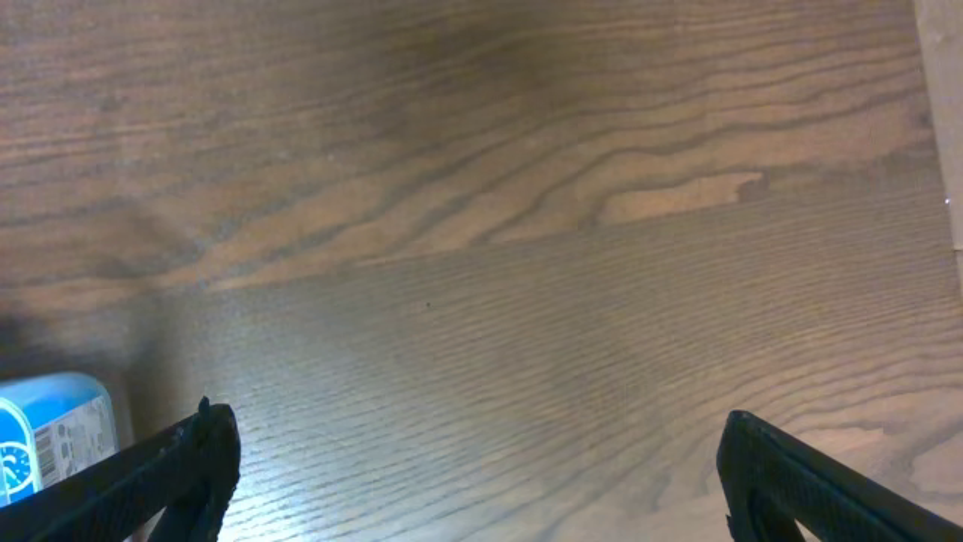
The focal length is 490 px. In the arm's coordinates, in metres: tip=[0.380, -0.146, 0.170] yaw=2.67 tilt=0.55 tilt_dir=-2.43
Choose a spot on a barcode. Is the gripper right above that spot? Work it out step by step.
Barcode: at (45, 438)
Spot straight below the gripper: (405, 356)
Error right in the image ≈ -0.147 m
Error up in the image ≈ -0.027 m
Image right, in the arm's axes = (cos(yaw), sin(yaw)) = (cos(2.67), sin(2.67)) = (-0.891, 0.454)
Image up, in the arm's axes = (-sin(yaw), cos(yaw)) = (-0.454, -0.891)
Move = error right × image right + error up × image up = -0.147 × (-0.891, 0.454) + (-0.027) × (-0.454, -0.891) = (0.143, -0.043) m
New position = tip + move = (0.380, -0.146) + (0.143, -0.043) = (0.523, -0.189) m
Distance to move = √(0.143² + (-0.043)²) = 0.149 m
Lined up (within 0.02 m)? 0.149 ≥ 0.02, so no
